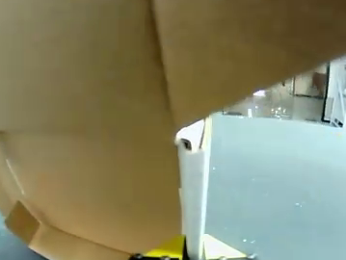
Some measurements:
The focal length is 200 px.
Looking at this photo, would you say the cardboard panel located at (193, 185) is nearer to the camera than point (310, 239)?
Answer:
yes
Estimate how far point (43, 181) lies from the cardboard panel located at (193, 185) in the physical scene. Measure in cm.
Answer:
13.3 centimetres
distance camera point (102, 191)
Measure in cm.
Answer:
11.9 centimetres
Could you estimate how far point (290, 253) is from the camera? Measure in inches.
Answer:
5.6 inches
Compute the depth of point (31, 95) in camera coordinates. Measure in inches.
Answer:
3.6 inches
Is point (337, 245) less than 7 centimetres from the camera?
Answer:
no
